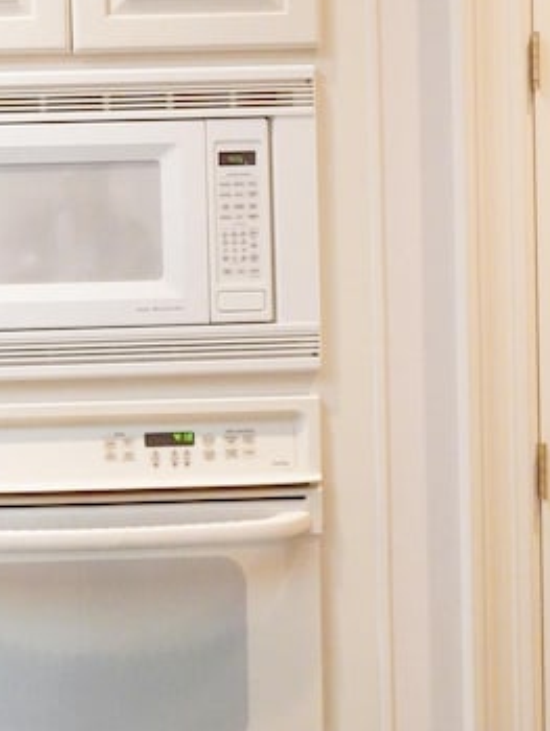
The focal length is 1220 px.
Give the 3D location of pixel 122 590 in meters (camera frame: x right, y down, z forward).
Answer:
(-0.24, 0.34, 1.93)

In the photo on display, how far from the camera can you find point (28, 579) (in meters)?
1.91

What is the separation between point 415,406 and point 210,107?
57cm

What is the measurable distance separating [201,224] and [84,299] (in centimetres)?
21

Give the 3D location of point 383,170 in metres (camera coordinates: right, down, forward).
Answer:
(0.17, -0.31, 1.93)

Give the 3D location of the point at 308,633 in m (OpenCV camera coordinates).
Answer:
(0.05, 0.41, 1.99)

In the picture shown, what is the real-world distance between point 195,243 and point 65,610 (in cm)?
60

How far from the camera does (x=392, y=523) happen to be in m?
2.01

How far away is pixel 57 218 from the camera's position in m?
1.84

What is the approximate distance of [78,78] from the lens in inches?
71.3

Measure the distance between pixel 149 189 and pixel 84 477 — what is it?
456mm

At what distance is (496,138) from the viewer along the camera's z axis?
1.92m

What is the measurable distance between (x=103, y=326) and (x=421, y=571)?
0.64 meters

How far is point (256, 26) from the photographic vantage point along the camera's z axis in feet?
6.04

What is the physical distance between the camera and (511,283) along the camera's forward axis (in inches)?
76.9

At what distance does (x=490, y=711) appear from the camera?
6.68 feet

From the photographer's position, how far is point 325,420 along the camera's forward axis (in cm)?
196

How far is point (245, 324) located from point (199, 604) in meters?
0.44
